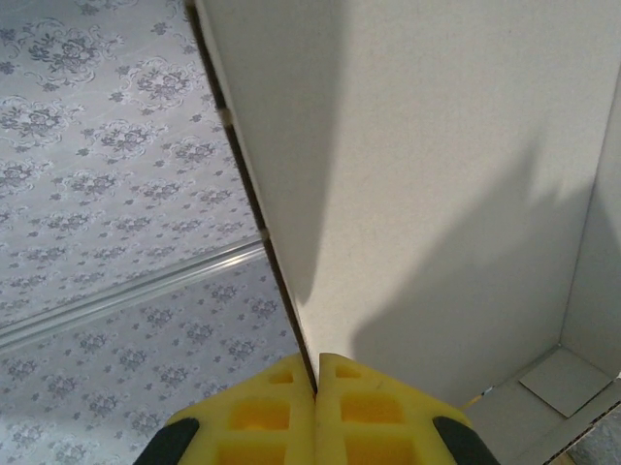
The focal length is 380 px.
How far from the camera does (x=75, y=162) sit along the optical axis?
42.8cm

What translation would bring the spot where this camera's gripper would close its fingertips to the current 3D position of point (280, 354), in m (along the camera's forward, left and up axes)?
(0.609, 0.058, -0.190)

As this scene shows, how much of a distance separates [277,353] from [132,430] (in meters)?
0.28

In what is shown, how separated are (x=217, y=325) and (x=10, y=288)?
338 mm

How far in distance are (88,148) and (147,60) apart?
13.3 cm

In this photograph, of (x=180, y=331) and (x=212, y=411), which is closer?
(x=212, y=411)

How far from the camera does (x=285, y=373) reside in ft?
0.27

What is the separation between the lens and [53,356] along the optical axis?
2.312ft

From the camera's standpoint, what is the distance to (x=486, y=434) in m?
0.15

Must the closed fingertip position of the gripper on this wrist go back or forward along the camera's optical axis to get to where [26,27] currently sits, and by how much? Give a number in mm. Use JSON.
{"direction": "forward", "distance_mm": 201}

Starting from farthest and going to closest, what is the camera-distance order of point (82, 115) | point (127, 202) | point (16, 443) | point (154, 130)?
point (16, 443) → point (127, 202) → point (154, 130) → point (82, 115)

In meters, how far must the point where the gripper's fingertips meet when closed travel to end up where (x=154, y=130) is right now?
0.41

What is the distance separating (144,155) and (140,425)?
485 millimetres

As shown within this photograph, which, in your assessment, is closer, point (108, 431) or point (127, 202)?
point (127, 202)

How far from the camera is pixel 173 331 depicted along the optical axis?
0.72m

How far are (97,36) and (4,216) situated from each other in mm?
281

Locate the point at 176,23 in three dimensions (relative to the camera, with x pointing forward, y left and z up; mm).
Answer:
(334, 121, 187)

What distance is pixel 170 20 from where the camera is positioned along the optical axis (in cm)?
33.0

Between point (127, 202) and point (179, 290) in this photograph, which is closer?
point (127, 202)

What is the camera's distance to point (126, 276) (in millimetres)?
711

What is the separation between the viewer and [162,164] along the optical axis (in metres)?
0.48

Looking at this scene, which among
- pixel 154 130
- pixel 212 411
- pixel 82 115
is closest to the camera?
pixel 212 411

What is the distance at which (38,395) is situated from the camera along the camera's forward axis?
678 millimetres

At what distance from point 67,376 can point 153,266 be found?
0.824 ft

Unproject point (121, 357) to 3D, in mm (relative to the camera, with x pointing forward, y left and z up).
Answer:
(704, 356, -234)

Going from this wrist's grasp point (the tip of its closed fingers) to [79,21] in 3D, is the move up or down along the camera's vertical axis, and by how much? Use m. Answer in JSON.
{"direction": "up", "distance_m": 0.207}

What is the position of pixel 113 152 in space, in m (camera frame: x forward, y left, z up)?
(0.436, 0.230, 0.093)
